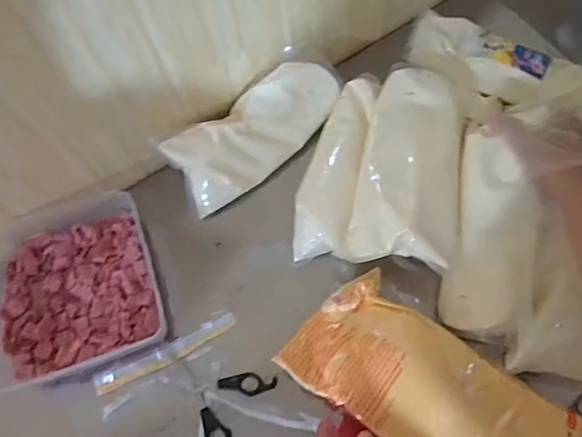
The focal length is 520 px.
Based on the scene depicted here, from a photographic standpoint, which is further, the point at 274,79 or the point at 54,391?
the point at 274,79

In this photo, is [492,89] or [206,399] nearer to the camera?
[206,399]

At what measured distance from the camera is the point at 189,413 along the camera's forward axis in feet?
1.920

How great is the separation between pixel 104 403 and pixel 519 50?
0.676 m

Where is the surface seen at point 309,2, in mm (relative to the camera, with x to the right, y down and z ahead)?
(23, -261, 631)

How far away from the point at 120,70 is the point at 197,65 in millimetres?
93

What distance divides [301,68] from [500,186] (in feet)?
0.955

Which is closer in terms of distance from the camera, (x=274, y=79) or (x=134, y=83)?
(x=134, y=83)

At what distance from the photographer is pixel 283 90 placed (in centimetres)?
67.6

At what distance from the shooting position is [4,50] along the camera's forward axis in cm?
46.3

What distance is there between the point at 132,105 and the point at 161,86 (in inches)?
1.59

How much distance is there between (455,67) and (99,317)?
55.0cm

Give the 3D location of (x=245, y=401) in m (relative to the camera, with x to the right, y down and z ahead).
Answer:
(-0.051, 0.207, 0.593)

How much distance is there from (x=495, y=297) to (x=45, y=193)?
0.535 meters

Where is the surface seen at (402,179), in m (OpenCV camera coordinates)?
(0.122, -0.042, 0.570)

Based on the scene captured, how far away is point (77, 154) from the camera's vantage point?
2.028 feet

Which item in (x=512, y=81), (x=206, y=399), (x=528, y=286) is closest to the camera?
(x=528, y=286)

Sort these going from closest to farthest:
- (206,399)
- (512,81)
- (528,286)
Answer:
(528,286)
(206,399)
(512,81)

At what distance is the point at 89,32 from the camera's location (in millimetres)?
493

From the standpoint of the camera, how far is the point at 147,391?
0.604m

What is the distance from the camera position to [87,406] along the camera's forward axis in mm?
602

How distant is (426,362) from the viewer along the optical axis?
20.64 inches

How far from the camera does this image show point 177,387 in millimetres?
598
